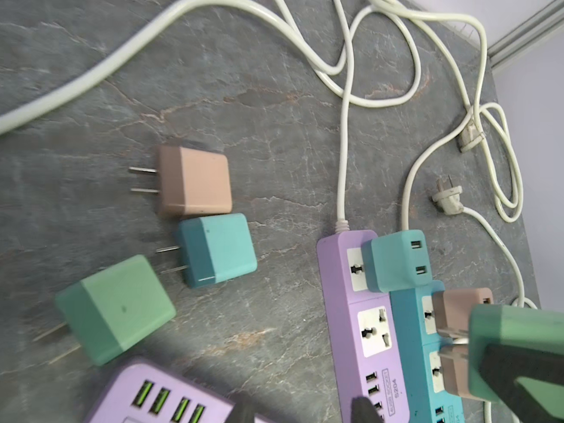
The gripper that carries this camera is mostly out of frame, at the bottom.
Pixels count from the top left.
How far should I advance the hand so its fingertips are level with the purple power strip at 359,312?
around 13.0 cm
If the gripper moves 33 cm in the direction it points, is it still short of the teal plug at 396,257, or not? Answer yes or no.
no
Quick one: lateral offset from the jaws to the teal plug at 396,257?
7.7 cm right
Which way is the purple power strip at 359,312, left or right of the gripper jaws?
right
